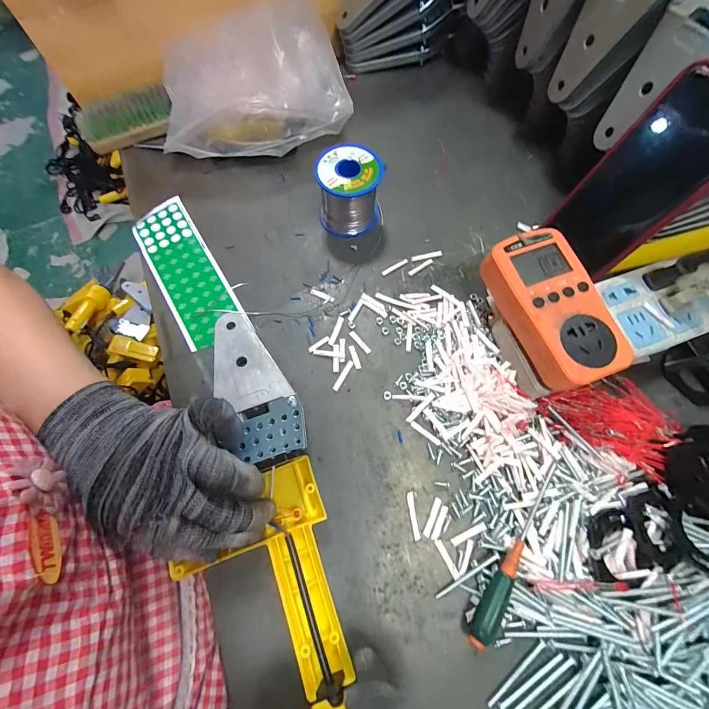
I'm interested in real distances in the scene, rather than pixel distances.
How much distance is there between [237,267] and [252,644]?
325 millimetres

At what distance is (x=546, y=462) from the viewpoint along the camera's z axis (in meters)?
0.292

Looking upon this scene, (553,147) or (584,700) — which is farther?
(553,147)

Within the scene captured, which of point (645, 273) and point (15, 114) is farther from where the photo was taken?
point (15, 114)

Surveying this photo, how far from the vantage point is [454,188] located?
41.5 cm

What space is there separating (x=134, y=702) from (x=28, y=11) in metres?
0.579

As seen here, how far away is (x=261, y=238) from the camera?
14.96 inches

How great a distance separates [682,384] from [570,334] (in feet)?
0.523

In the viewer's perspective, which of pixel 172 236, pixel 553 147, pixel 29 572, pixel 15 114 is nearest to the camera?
pixel 29 572

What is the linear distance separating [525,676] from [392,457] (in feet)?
0.562

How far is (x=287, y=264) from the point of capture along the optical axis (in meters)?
0.365

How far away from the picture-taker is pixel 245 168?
41.4 cm

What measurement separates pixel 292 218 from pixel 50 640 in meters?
0.374

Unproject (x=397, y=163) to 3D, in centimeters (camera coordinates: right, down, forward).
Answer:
(5.3, -23.7, 41.8)

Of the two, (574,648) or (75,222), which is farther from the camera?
(75,222)

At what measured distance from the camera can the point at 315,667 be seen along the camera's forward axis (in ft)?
0.781

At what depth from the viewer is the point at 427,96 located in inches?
17.98

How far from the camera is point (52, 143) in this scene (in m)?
1.470

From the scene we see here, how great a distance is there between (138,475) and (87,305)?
911 mm

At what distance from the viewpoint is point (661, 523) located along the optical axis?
0.273 meters

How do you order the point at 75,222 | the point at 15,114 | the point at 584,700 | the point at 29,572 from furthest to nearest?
the point at 15,114 > the point at 75,222 > the point at 584,700 > the point at 29,572

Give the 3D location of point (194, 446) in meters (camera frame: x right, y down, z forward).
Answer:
(-0.102, 0.058, 0.221)

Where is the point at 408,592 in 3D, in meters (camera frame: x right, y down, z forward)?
(0.041, 0.181, 0.271)
